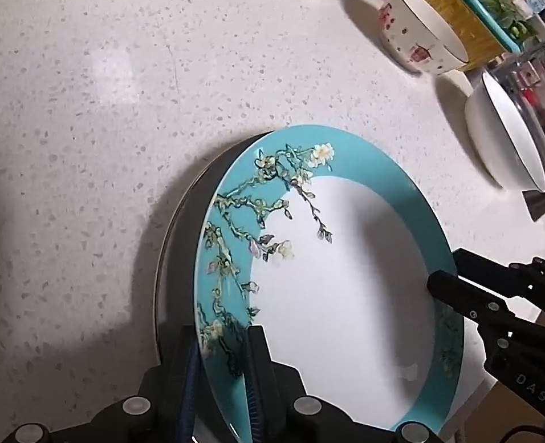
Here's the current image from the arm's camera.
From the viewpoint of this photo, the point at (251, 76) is 252mm away.
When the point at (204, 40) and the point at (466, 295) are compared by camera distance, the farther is the point at (204, 40).
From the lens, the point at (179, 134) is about 201mm away.
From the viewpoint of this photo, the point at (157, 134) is 193mm away.
